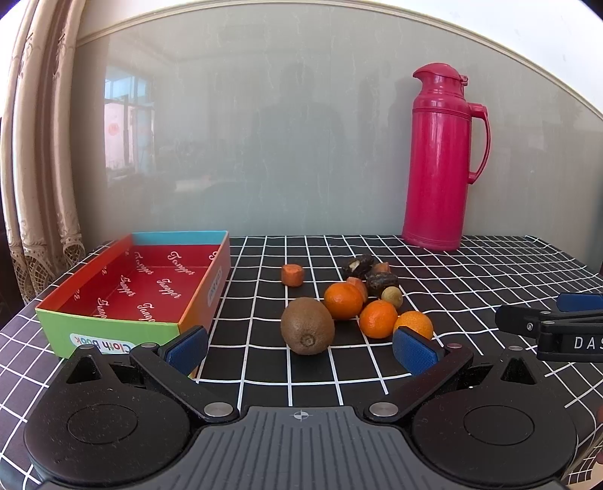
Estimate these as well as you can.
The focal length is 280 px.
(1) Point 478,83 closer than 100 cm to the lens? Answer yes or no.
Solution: yes
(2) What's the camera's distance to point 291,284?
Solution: 37.1 cm
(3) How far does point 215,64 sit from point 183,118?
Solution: 13.7 cm
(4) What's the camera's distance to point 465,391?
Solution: 6.1 cm
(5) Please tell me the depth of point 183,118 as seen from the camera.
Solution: 50.7 cm
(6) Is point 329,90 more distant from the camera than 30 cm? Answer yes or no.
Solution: yes
